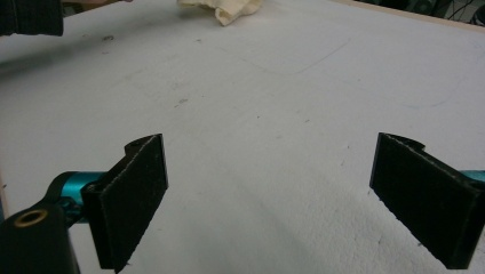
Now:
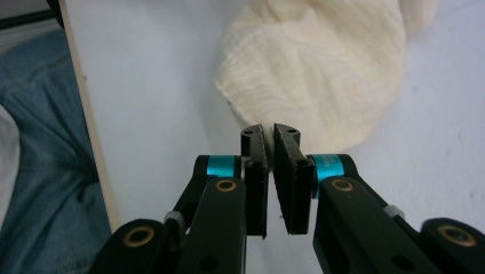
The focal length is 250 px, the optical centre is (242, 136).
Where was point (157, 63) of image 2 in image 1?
[79, 155]
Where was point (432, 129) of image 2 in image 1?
[325, 148]
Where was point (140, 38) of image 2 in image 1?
[63, 137]
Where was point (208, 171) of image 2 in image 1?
on the gripper
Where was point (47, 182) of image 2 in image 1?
out of view
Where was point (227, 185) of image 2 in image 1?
on the gripper
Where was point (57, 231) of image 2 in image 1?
out of view
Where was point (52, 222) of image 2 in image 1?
out of view
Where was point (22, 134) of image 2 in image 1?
out of view
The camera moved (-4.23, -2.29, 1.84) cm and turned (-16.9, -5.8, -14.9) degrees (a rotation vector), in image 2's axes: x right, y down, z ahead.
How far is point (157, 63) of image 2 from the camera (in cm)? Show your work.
Same point in image 1: (79, 155)
Lens distortion: small
Corrected for the turn = (79, 155) rotated by (16.9, 5.8, 14.9) degrees = (117, 43)
Parallax in x = 117 - 157 = -40 px
Pixels from centre = 117 - 242 = -125 px
Depth = (focal length * move right - pixels from centre * move ahead) / parallax = (250 * (-4.23) - (-125) * 1.84) / (-40) = (-1057.5 - (-230)) / (-40) = -827.5 / (-40) = 20.7 cm
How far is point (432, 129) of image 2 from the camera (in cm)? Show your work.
Same point in image 1: (325, 148)
Lens distortion: small
Corrected for the turn = (325, 148) rotated by (16.9, 5.8, 14.9) degrees = (359, 99)
Parallax in x = 359 - 432 = -73 px
Pixels from centre = 359 - 242 = 117 px
Depth = (focal length * move right - pixels from centre * move ahead) / parallax = (250 * (-4.23) - 117 * 1.84) / (-73) = (-1057.5 - 215.28) / (-73) = -1272.78 / (-73) = 17.4 cm
